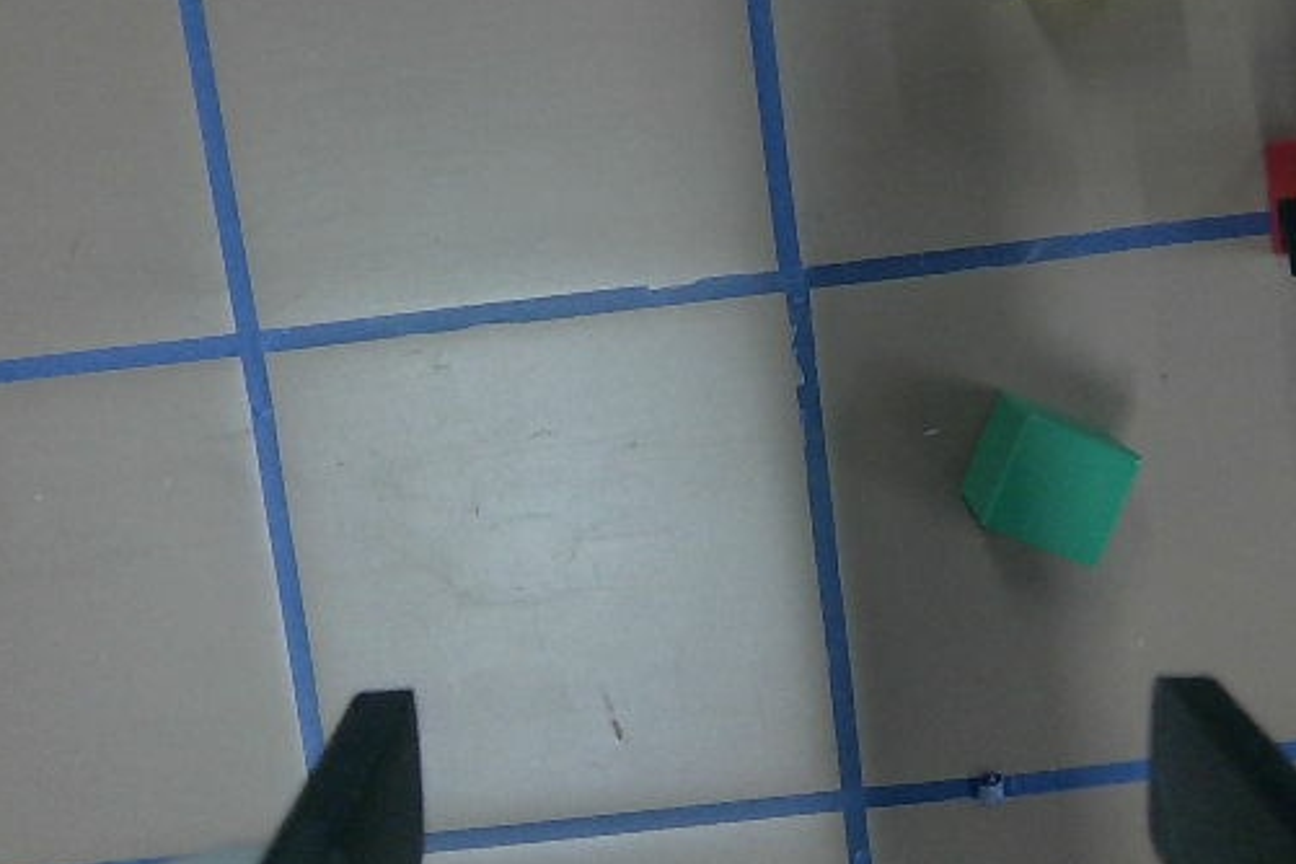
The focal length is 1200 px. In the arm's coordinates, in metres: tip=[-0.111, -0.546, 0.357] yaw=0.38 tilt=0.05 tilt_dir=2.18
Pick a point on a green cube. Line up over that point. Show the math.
Green cube: at (1046, 482)
Where the gripper would land: (728, 360)
Error right in the picture ~ 0.123 m
Error up in the picture ~ -0.045 m
Picture right, in the arm's axes = (cos(yaw), sin(yaw)) = (cos(0.38), sin(0.38)) = (0.929, 0.371)
Picture up, in the arm's axes = (-sin(yaw), cos(yaw)) = (-0.371, 0.929)
Move = error right * picture right + error up * picture up = 0.123 * (0.929, 0.371) + (-0.045) * (-0.371, 0.929) = (0.131, 0.004) m
Goal = tip + move = (-0.111, -0.546) + (0.131, 0.004) = (0.020, -0.542) m
Length of the move = sqrt(0.131**2 + 0.004**2) = 0.131 m
Lined up already (within 0.02 m)? 0.131 >= 0.02, so no
